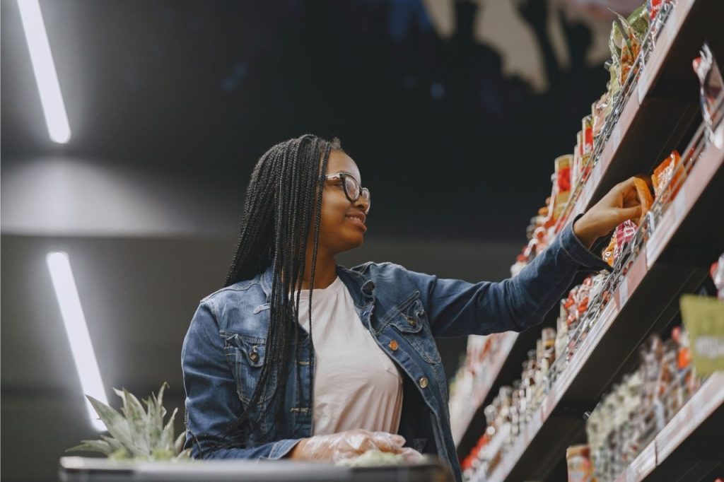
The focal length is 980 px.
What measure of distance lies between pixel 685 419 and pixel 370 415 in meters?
0.63

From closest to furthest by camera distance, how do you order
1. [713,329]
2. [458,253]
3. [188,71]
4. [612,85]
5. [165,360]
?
[713,329]
[612,85]
[188,71]
[458,253]
[165,360]

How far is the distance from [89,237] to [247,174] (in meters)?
1.02

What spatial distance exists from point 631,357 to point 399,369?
2.39 ft

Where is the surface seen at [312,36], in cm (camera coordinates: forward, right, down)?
(500, -25, -104)

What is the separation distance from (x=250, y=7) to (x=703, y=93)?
3.42 metres

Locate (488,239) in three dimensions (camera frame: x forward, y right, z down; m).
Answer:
(5.91, 0.76, -0.01)

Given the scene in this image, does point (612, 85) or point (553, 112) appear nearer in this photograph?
point (612, 85)

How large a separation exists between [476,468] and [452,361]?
11.1 ft

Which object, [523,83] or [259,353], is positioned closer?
[259,353]

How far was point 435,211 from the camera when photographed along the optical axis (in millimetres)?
5891

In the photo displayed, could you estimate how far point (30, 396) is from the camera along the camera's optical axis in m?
7.84

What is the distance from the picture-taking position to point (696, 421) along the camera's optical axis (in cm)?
182

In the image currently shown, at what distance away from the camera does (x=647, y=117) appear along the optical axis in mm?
2182

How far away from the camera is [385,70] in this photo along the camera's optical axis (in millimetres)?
5223

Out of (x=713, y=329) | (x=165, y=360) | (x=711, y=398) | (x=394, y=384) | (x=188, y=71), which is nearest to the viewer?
(x=713, y=329)

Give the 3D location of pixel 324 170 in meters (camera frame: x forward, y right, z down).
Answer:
(2.29, -0.09, -0.16)

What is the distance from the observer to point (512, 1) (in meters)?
5.02

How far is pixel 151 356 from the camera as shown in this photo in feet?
25.2

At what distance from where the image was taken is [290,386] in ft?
6.82

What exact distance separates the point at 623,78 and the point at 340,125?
3.20 meters

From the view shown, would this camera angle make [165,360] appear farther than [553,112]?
Yes

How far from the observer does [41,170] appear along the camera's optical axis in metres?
5.68
